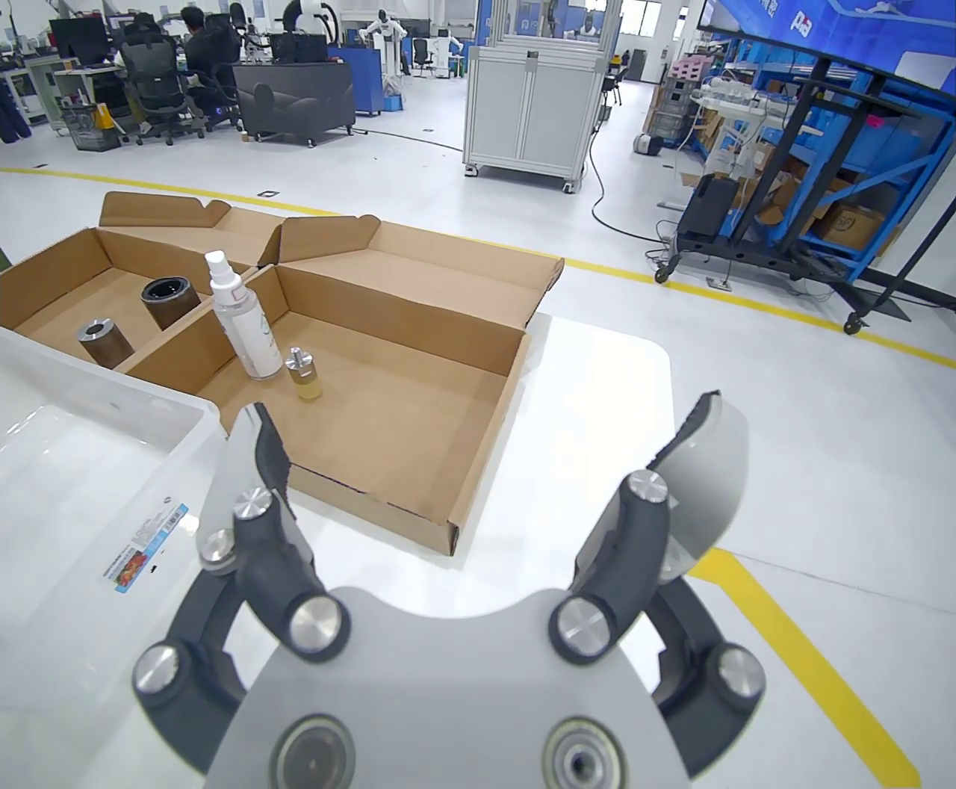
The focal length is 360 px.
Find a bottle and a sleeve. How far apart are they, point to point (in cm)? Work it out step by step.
Bottle: at (237, 321), depth ≈ 33.6 cm
Sleeve: at (104, 343), depth ≈ 36.0 cm
Gap across the image ≈ 17.0 cm
Depth gap = 36.0 − 33.6 = 2.4 cm
Straight-line distance = √(gap across the image² + depth gap²) = √(17.0² + 2.4²) = 17.2 cm
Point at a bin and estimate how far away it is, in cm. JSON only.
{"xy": [113, 418], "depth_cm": 32.4}
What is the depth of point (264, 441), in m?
0.10
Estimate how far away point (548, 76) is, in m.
2.17
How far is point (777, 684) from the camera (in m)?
0.65
